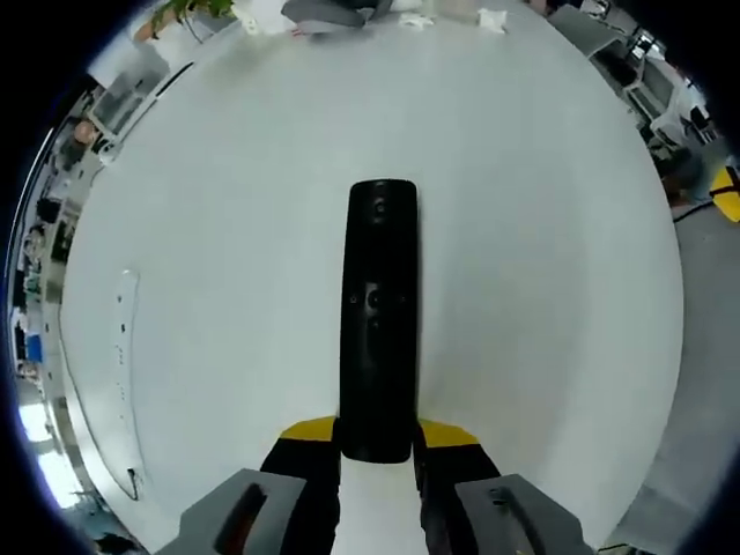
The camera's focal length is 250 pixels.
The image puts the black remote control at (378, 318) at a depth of 4.4 in.
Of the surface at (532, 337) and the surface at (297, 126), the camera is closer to the surface at (532, 337).
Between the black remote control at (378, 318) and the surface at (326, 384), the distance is 1.9 in.
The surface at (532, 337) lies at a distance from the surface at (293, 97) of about 10.4 in.
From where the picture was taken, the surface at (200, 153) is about 6.1 in away.
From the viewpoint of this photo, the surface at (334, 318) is 5.1 in away.
